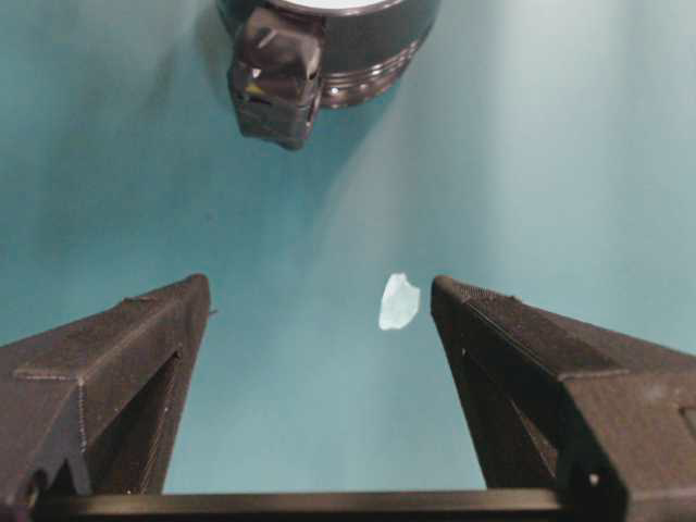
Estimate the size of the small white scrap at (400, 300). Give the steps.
True span ≈ 1.8 cm
Edge pixels: (396, 328), (404, 274)
Span in pixels = √((404 − 396)² + (328 − 274)²) = 55 px
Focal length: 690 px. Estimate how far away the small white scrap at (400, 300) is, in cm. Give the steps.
Depth = focal length × true span / span in pixels = 690 × 1.8 / 55 = 22.6 cm
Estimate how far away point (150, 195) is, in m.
0.23
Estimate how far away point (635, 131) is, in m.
0.24
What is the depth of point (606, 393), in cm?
9.3
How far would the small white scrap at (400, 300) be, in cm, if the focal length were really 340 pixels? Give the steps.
Depth = focal length × true span / span in pixels = 340 × 1.8 / 55 = 11.1 cm
